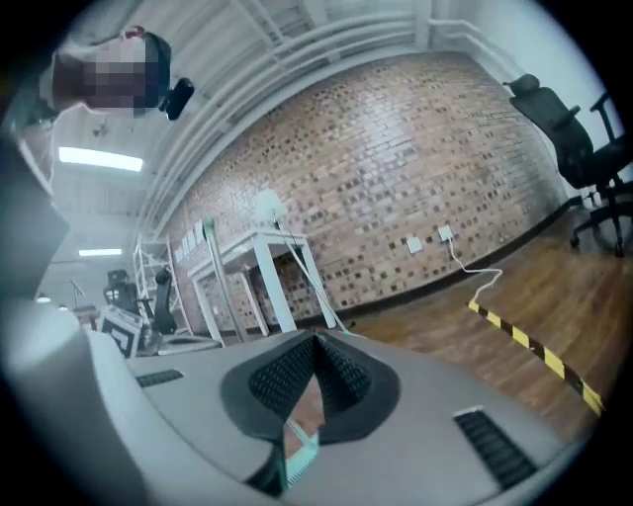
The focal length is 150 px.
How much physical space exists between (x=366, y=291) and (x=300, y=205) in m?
0.855

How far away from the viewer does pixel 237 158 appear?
1422 millimetres

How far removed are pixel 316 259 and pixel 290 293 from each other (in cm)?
38.6

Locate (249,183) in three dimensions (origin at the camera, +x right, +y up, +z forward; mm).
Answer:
(-690, 703, 1367)

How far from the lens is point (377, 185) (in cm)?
98.6

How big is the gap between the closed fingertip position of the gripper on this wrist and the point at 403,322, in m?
0.872

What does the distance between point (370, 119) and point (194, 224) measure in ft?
7.958

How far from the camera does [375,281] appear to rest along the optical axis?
39.96 inches

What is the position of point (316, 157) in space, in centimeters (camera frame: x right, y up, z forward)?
(-0.4, 79.3, 112.7)

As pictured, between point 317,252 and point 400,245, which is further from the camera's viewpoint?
point 317,252

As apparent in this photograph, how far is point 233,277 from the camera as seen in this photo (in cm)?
148.1

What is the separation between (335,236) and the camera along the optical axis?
1108 millimetres

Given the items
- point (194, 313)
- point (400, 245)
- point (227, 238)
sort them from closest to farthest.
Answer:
point (400, 245)
point (227, 238)
point (194, 313)

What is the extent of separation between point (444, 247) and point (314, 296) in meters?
1.040

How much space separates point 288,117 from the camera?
3.922 ft

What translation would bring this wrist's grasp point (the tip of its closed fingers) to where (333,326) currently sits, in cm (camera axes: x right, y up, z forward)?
(12.8, -50.0, 92.6)

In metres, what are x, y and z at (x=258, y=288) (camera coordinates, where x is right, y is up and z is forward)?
(-0.561, -0.344, 1.348)

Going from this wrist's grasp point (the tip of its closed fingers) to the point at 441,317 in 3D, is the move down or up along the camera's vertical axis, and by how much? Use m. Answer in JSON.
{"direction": "down", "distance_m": 0.280}

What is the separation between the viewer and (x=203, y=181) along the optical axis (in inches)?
65.31

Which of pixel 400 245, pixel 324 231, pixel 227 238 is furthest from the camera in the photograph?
pixel 227 238

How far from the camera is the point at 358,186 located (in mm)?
1032

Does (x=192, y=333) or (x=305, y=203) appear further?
(x=192, y=333)

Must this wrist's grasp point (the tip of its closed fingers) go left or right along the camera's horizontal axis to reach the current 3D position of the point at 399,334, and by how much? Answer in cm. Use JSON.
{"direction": "right", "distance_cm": 42.3}

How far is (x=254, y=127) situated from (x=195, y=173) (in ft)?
3.992

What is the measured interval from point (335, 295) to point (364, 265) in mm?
317

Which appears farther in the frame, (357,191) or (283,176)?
(283,176)

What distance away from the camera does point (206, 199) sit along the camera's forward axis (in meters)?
1.630
